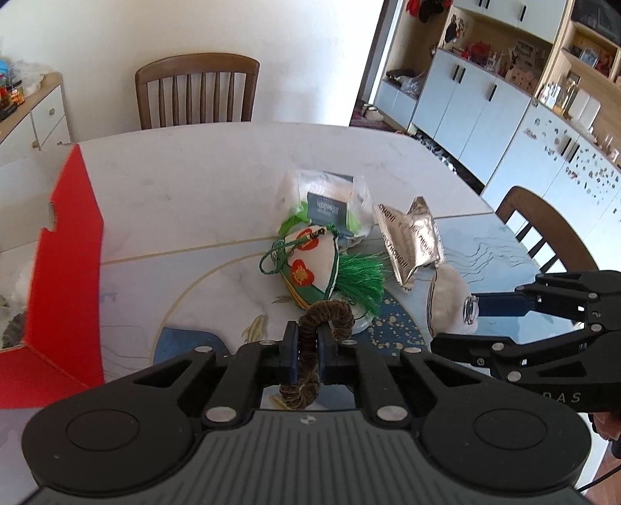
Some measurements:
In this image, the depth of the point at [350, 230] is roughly 28.4cm.
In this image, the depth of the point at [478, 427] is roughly 4.8cm.
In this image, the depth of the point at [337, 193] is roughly 29.1cm.
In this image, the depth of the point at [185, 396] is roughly 6.6cm.
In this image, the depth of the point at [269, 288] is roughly 27.2cm.
